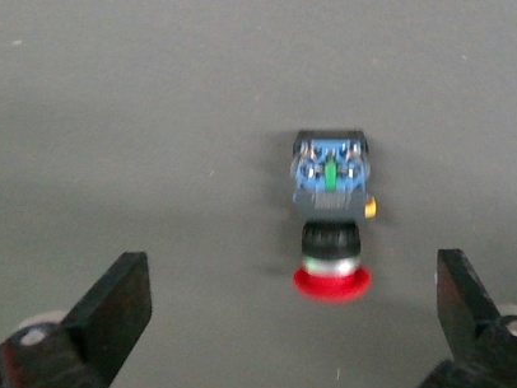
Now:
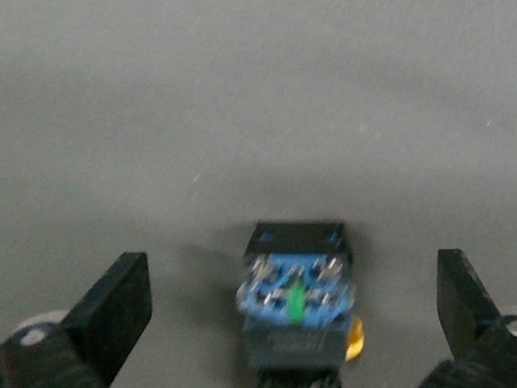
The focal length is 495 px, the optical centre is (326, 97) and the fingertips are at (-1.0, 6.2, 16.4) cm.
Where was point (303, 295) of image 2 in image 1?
[335, 169]
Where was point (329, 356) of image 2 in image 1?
[352, 212]
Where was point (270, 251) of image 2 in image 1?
[311, 137]
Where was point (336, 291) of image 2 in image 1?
[358, 166]
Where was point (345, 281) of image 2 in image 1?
[364, 162]
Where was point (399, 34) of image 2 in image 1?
out of view
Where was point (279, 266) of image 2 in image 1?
[318, 149]
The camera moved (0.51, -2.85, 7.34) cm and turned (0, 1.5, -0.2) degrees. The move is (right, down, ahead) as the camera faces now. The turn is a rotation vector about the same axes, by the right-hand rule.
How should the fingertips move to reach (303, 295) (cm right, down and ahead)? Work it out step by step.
Same point in image 1: (335, 169)
Lens distortion: small
Without the rotation = (335, 169) rotated by (0, -1.5, 0.2) degrees = (322, 169)
Disparity in y = 169 - 295 = -126 px
Pixels from centre = 169 - 97 = 72 px
Depth = (focal length * move down - pixels from centre * move ahead) / disparity = (495 * (-2.85) - 72 * 7.34) / (-126) = (-1410.75 - 528.48) / (-126) = -1939.23 / (-126) = 15.4 cm
Right of the camera = (x - centre x) * depth / focal length = (303 - 326) * 15.4 / 495 = -0.7 cm
Down from the camera = (y - centre y) * depth / focal length = (295 - 97) * 15.4 / 495 = 6.2 cm
Offset = (right, down, depth) - fingertips = (-0.7, 6.2, 15.4) - (-1.0, 6.2, 16.4) = (0.3, 0.0, -1.0) cm
Between the fingers? yes
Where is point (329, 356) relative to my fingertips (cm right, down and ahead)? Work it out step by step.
Same point in image 1: (352, 212)
Lens distortion: small
Without the rotation = (352, 212) rotated by (0, -1.5, 0.2) degrees = (339, 212)
Disparity in y = 212 - 356 = -144 px
Pixels from centre = 212 - 97 = 115 px
Depth = (focal length * move down - pixels from centre * move ahead) / disparity = (495 * (-2.85) - 115 * 7.34) / (-144) = (-1410.75 - 844.1) / (-144) = -2254.85 / (-144) = 15.7 cm
Right of the camera = (x - centre x) * depth / focal length = (329 - 326) * 15.7 / 495 = 0.1 cm
Down from the camera = (y - centre y) * depth / focal length = (356 - 97) * 15.7 / 495 = 8.2 cm
Offset = (right, down, depth) - fingertips = (0.1, 8.2, 15.7) - (-1.0, 6.2, 16.4) = (1.1, 2.0, -0.7) cm
Between the fingers? no
